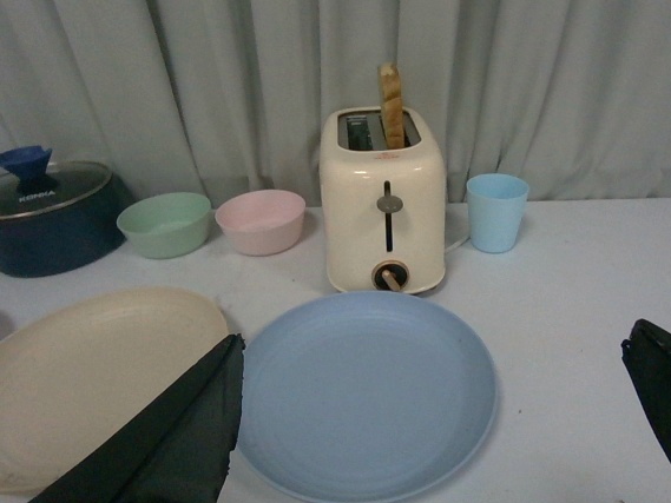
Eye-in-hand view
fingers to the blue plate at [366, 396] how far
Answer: 32.6 cm
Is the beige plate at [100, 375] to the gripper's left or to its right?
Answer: left
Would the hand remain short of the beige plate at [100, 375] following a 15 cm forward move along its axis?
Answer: yes
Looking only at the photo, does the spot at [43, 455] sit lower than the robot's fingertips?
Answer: yes
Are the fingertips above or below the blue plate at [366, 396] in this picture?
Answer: above
